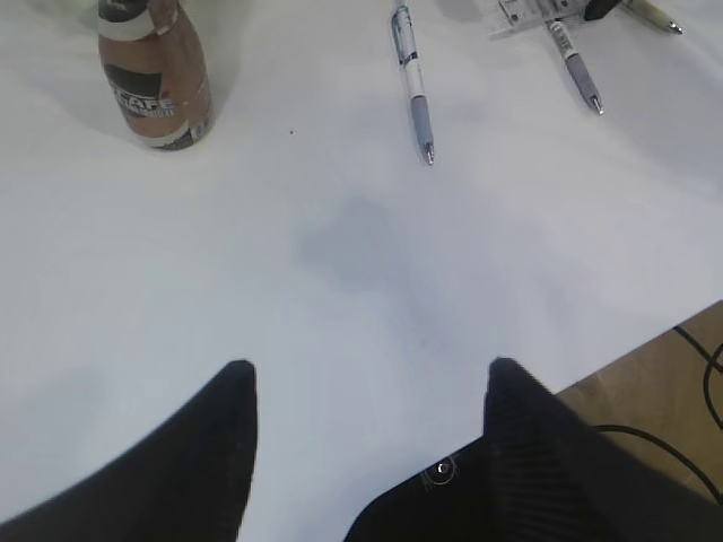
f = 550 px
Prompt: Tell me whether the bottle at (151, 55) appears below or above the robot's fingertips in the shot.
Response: above

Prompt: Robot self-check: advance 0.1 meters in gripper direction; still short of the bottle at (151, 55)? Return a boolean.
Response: true

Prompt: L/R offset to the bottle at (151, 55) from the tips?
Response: left 0.116 meters

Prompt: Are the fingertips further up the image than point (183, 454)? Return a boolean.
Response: true

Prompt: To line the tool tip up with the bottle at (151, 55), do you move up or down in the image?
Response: up

